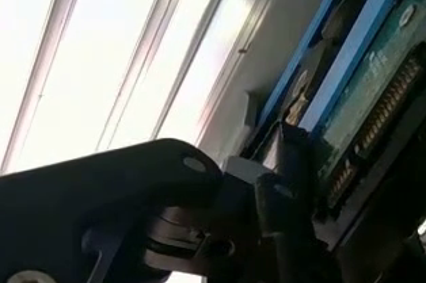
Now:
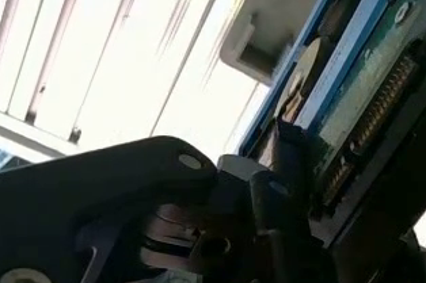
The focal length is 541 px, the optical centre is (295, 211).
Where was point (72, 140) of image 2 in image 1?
out of view
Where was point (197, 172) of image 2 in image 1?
on the gripper
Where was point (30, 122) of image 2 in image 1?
out of view
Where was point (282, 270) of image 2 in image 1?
on the gripper
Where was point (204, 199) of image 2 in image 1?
on the gripper
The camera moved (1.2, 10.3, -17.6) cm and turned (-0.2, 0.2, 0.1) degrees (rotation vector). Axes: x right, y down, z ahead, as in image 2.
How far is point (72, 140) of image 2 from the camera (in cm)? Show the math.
In image 1: out of view, so can't triangulate
Estimated depth ≈ 49.3 cm
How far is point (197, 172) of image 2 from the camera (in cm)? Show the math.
In image 1: it moves with the camera, so can't triangulate
Estimated depth ≈ 10.6 cm
